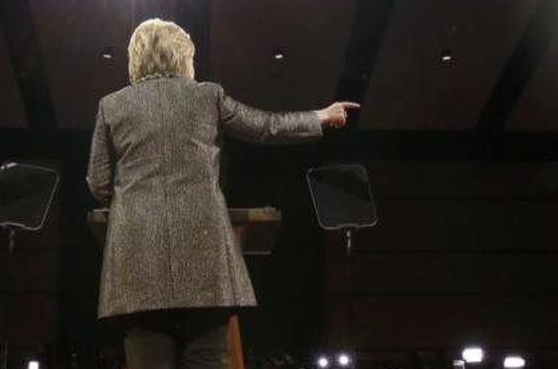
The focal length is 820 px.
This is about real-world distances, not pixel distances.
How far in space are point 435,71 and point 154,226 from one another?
898 centimetres

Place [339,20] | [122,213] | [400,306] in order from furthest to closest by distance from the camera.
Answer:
[400,306]
[339,20]
[122,213]

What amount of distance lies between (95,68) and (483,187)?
5767mm

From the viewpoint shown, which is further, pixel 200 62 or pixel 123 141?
pixel 200 62

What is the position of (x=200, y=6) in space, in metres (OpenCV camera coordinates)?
(-0.89, -2.00, 9.23)

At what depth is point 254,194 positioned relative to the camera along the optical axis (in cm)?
1199

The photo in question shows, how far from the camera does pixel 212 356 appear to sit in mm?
2046

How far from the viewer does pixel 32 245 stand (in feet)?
36.8

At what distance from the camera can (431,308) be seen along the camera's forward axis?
11751 mm

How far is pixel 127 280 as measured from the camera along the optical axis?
1.98 metres

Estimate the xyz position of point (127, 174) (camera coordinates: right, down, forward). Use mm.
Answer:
(-392, -26, 2104)

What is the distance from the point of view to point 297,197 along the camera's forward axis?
39.1 feet

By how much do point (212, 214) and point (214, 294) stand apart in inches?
8.0

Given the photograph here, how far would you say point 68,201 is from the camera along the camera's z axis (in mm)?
11343

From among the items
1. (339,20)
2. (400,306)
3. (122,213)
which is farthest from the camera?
(400,306)

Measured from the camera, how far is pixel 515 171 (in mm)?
12212

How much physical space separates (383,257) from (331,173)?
9.52 meters

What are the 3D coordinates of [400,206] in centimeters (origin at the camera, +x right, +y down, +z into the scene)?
(171, 32, 1199)

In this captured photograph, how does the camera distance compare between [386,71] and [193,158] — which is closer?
[193,158]

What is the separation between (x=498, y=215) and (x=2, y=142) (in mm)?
7087

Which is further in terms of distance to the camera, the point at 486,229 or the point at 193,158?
the point at 486,229

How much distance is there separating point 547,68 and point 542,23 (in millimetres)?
878

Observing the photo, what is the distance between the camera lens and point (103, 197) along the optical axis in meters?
2.20
